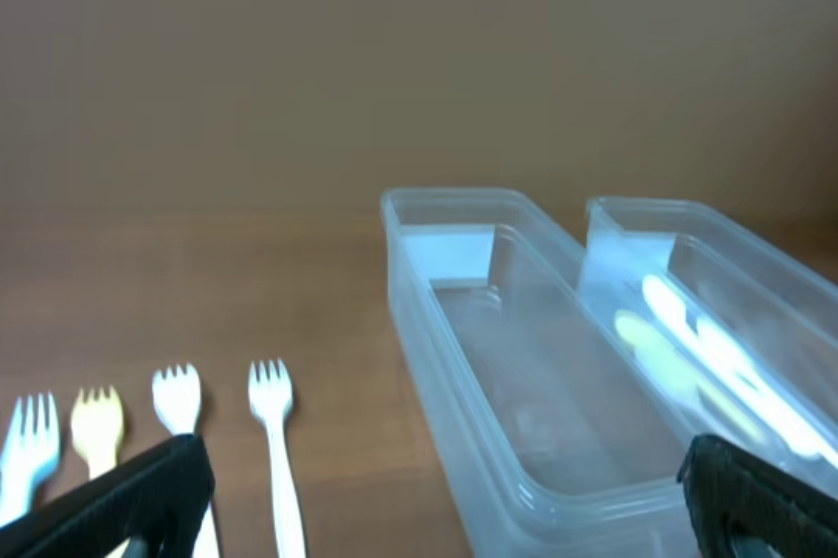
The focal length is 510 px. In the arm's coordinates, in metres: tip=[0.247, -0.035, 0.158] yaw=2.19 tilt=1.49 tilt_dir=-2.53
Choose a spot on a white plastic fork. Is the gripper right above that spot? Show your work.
White plastic fork: at (31, 454)
Spot straight below the gripper: below the picture
Gap right in the picture ≈ -0.211 m
Gap up in the picture ≈ 0.122 m
Picture right, in the arm's axes = (cos(yaw), sin(yaw)) = (cos(2.19), sin(2.19)) = (-0.580, 0.814)
Picture up, in the arm's axes = (-sin(yaw), cos(yaw)) = (-0.814, -0.580)
Move = gap right × picture right + gap up × picture up = -0.211 × (-0.580, 0.814) + 0.122 × (-0.814, -0.580) = (0.023, -0.243) m
Goal = tip + move = (0.247, -0.035) + (0.023, -0.243) = (0.270, -0.278) m
Length of the move = √(0.023² + (-0.243)²) = 0.244 m
Lined up (within 0.02 m)? 0.244 ≥ 0.02, so no
